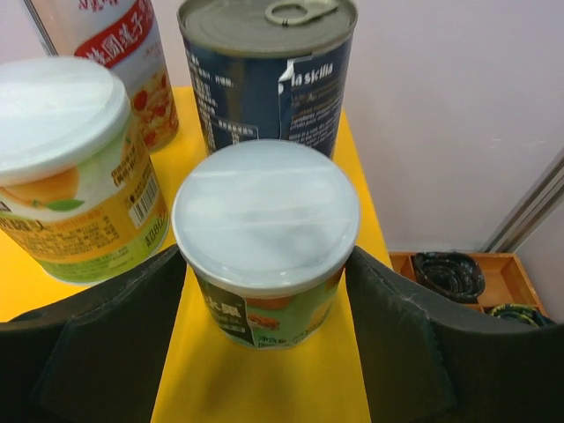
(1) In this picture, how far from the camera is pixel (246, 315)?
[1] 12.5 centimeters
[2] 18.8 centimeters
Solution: [1] 12.5 centimeters
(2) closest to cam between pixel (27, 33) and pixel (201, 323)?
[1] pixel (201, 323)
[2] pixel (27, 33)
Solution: [1] pixel (201, 323)
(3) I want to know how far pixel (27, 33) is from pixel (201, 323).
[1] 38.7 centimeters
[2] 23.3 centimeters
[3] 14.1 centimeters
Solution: [1] 38.7 centimeters
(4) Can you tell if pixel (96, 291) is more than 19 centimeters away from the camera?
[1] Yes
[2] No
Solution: [2] No
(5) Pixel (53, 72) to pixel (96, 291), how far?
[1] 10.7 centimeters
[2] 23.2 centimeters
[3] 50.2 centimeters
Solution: [1] 10.7 centimeters
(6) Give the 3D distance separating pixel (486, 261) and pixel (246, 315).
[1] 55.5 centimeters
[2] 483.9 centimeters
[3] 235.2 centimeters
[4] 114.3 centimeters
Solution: [1] 55.5 centimeters
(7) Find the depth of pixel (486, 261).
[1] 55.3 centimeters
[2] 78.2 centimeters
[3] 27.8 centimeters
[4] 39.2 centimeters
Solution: [1] 55.3 centimeters
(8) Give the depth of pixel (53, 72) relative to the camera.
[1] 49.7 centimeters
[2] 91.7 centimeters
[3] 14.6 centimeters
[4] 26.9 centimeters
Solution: [3] 14.6 centimeters
